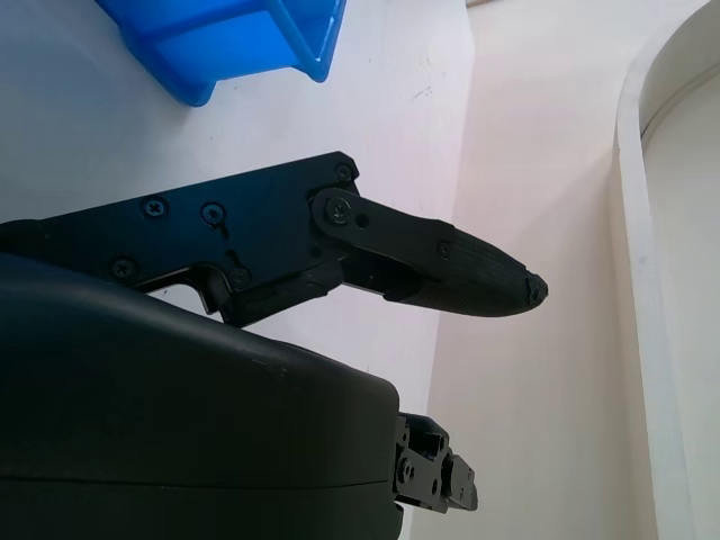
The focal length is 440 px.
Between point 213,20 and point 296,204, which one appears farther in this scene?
point 213,20

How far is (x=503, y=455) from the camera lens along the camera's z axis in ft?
2.112

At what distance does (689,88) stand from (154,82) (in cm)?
90.5

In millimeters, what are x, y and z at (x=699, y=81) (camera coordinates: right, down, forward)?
(574, -330, 763)

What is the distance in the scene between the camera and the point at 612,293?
0.673m

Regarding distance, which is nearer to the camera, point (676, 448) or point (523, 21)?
point (676, 448)

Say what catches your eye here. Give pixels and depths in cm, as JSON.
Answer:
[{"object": "tray", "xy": [225, 38], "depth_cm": 16.3}]

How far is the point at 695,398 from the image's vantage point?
59.0cm

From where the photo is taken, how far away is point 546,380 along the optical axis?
66.5 cm

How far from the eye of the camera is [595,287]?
2.264 ft

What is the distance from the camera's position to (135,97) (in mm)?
182

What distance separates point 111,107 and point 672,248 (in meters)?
0.764

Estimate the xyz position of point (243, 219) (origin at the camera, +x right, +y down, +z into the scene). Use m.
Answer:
(-0.024, -0.010, 0.084)

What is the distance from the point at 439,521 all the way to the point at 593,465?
0.226 m

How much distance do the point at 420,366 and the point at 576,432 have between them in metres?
0.296

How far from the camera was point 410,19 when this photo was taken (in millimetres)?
461

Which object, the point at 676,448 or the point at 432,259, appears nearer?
the point at 432,259

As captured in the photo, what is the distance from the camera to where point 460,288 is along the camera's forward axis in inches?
3.91
